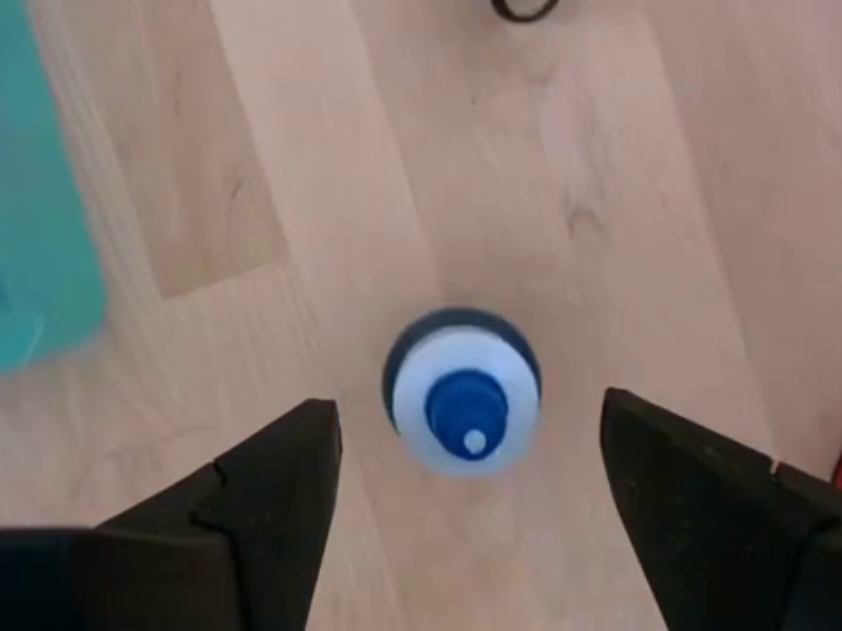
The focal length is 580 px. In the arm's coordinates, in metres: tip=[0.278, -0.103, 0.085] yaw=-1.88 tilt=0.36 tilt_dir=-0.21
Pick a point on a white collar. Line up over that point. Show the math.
White collar: pixel (414, 402)
Spot straight below the gripper: (473, 411)
Error right in the picture ≈ -0.010 m
Error up in the picture ≈ 0.003 m
Picture right, in the arm's axes = (cos(yaw), sin(yaw)) = (cos(-1.88), sin(-1.88)) = (-0.304, -0.953)
Picture up, in the arm's axes = (-sin(yaw), cos(yaw)) = (0.953, -0.304)
Move = error right × picture right + error up × picture up = -0.010 × (-0.304, -0.953) + 0.003 × (0.953, -0.304) = (0.006, 0.009) m
Goal = tip + move = (0.278, -0.103) + (0.006, 0.009) = (0.284, -0.094) m
Distance to move = √(0.006² + 0.009²) = 0.011 m
Lined up to begin with (within 0.02 m)? 0.011 < 0.02, so yes
